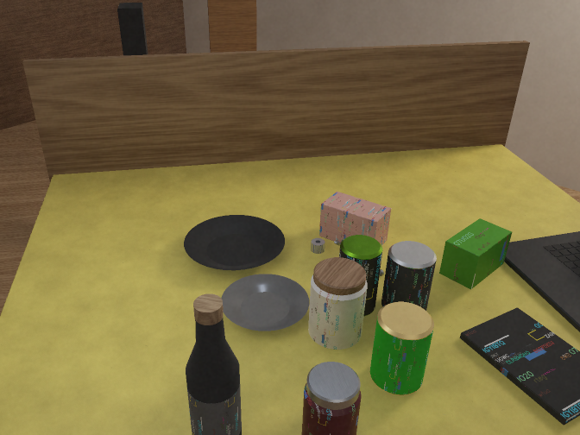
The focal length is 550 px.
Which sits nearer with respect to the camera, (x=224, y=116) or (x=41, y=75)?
(x=41, y=75)

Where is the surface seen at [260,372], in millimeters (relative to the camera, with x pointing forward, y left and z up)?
(786, 43, -223)

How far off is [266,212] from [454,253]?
1.331 feet

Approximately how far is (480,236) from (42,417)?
0.752 m

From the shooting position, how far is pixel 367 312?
0.890 metres

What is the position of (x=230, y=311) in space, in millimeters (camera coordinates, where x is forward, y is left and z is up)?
(877, 97, -151)

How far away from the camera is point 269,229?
3.557 ft

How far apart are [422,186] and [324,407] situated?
82.0 cm

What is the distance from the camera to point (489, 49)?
1373mm

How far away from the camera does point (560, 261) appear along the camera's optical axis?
1.023m

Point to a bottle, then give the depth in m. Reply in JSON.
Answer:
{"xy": [212, 374], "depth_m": 0.579}

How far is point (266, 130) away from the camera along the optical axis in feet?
4.468

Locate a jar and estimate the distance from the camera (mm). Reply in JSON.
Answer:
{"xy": [337, 303], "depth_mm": 777}

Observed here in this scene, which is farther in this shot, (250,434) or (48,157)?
(48,157)

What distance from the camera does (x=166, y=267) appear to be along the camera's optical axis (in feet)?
3.275

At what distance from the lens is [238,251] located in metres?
1.040

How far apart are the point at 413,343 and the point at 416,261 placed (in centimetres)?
16.9

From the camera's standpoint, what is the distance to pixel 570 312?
2.957ft

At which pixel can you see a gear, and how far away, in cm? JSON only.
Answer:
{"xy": [318, 245], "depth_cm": 103.7}

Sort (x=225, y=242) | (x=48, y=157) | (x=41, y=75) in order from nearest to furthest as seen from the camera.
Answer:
1. (x=225, y=242)
2. (x=41, y=75)
3. (x=48, y=157)

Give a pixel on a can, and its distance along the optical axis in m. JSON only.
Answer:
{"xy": [408, 274], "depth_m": 0.841}
